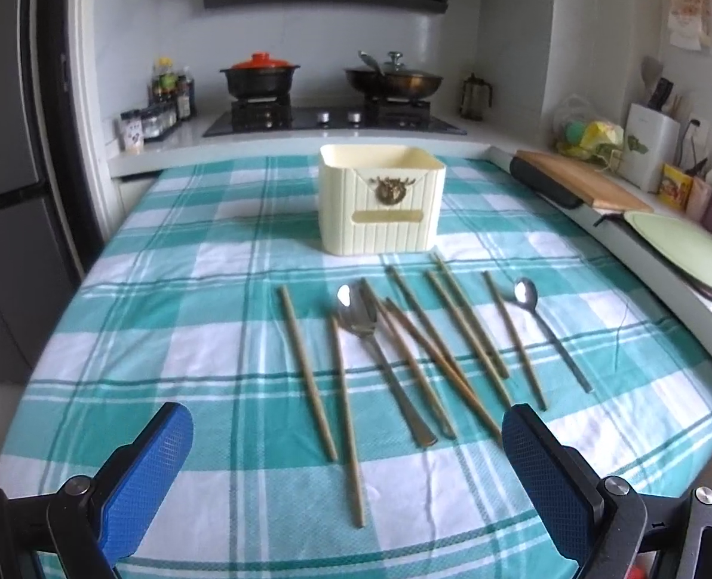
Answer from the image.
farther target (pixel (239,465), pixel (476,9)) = pixel (476,9)
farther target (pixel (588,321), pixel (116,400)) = pixel (588,321)
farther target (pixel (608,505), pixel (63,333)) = pixel (63,333)
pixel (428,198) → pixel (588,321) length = 26.7 centimetres
